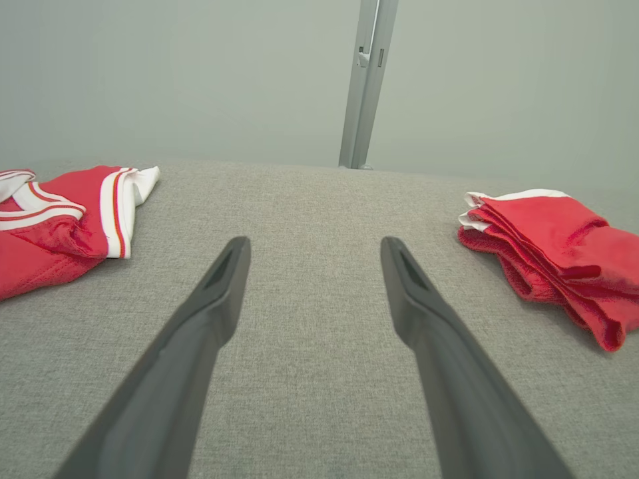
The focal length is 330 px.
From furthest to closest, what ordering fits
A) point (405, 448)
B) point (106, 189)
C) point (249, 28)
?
point (249, 28) > point (106, 189) > point (405, 448)

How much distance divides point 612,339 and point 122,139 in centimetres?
87.6

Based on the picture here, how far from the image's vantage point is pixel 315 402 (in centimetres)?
19.1

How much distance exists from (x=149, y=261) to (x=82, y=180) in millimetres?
121

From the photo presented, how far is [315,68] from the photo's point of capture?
66.8 centimetres

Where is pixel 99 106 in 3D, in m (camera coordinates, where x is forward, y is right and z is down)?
(0.672, -0.482, -0.292)

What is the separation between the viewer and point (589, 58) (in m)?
0.704

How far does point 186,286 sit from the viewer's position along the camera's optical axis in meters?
0.243

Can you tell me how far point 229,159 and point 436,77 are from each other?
1.649ft

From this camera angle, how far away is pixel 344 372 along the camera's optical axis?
0.206m

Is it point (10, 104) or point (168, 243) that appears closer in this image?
point (168, 243)

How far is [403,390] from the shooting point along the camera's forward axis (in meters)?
0.201

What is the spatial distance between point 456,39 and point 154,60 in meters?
0.628

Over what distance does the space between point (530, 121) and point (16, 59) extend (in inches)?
45.26

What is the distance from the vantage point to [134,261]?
25.8cm

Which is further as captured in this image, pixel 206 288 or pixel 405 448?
pixel 405 448

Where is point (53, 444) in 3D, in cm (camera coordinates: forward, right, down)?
(15.8, -13.6, 10.6)

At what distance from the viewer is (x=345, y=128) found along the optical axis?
752 mm

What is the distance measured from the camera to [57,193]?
28.0 centimetres

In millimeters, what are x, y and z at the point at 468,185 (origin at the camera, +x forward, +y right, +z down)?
(467, 212, -78)

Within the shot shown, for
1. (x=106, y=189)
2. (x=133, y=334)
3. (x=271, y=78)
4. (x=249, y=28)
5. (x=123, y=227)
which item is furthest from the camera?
(x=271, y=78)

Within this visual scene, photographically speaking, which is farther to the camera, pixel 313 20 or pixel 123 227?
pixel 313 20

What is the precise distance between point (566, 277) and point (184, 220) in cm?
32.3
